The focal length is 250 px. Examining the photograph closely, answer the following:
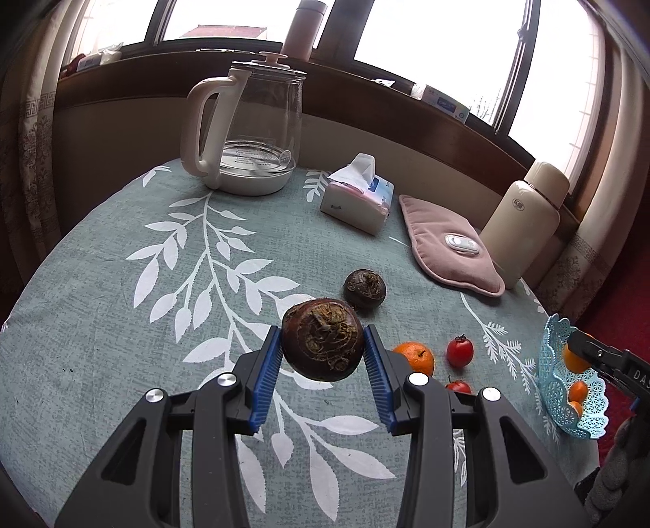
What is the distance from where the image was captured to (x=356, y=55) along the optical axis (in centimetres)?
47.4

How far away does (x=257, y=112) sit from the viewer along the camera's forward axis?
28.7 centimetres

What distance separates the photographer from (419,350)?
0.576ft

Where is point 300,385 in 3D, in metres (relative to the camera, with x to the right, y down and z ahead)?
(-0.016, 0.082, 0.161)

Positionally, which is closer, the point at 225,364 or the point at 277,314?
the point at 225,364

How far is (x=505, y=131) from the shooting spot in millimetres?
525

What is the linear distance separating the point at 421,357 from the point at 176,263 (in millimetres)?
220

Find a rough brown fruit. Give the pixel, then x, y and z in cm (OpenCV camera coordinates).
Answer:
[322,340], at (0.0, 3.2, 10.7)

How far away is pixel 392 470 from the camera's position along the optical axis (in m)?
0.12

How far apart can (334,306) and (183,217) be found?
8.59 inches

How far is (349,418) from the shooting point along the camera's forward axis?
0.497ft

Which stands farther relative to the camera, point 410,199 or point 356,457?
point 410,199

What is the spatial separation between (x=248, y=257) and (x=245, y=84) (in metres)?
0.21

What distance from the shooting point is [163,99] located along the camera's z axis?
1.260 ft

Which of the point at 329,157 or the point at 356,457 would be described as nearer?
the point at 356,457

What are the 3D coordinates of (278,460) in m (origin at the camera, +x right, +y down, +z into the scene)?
(-0.026, 0.116, 0.117)

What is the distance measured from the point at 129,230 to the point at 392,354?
0.26 meters

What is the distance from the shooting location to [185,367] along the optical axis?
0.14 meters
